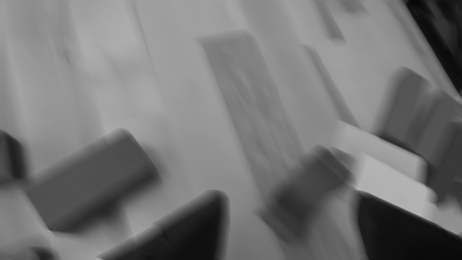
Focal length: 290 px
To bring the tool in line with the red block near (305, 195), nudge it right.
